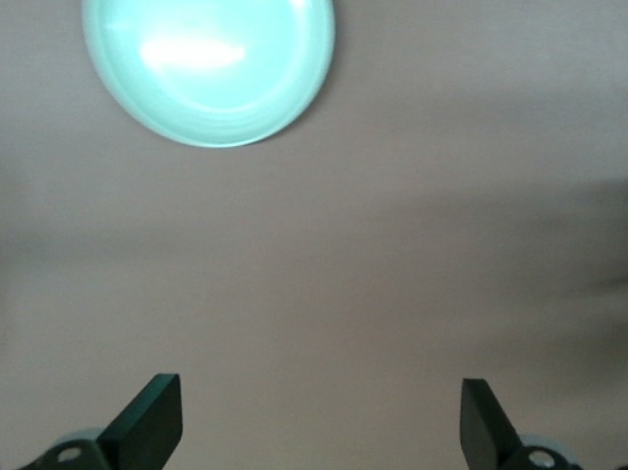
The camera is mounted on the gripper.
You're trying to reach the plate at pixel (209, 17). Move left or right?
The side of the gripper that the plate is on is the left.
In the wrist cam, what up/down offset separates the end effector's pointing axis from the plate?
The vertical component of the plate's offset from the gripper axis, in the wrist image, is 22.0 cm up.
Distance the end effector must still advance to draw even with the plate?
Along where the gripper points, the separation between its tips and the plate is 26.7 cm.
